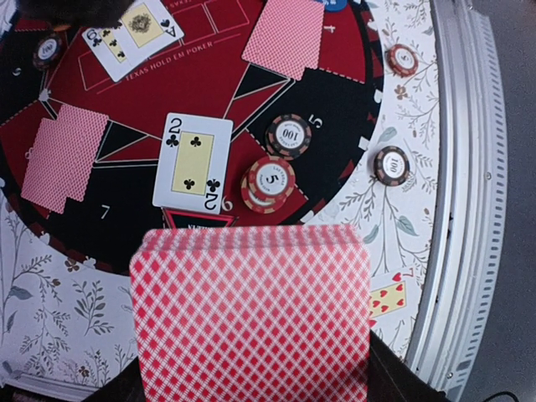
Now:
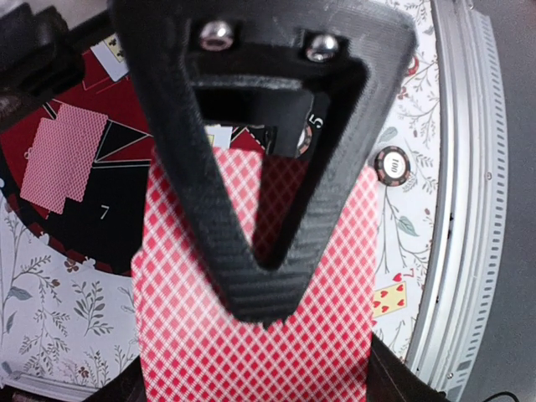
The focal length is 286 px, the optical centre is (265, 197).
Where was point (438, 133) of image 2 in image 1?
[437, 133]
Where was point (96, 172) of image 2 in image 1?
[97, 172]
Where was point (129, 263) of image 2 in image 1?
[128, 265]
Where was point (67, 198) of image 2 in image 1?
[68, 198]
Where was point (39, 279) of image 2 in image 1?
[40, 278]
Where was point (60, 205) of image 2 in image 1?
[61, 205]
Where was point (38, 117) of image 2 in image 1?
[39, 117]
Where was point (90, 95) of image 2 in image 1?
[90, 96]
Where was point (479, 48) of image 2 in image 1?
[478, 48]
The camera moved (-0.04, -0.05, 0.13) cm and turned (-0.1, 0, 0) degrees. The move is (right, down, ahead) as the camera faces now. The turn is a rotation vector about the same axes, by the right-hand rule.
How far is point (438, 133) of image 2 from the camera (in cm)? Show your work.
Match in image 1: (437, 133)
Lens distortion: too large to triangulate
Depth ≈ 28.6 cm
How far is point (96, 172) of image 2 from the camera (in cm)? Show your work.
Match in image 1: (97, 172)
Lens distortion: too large to triangulate
Depth ≈ 23.9 cm
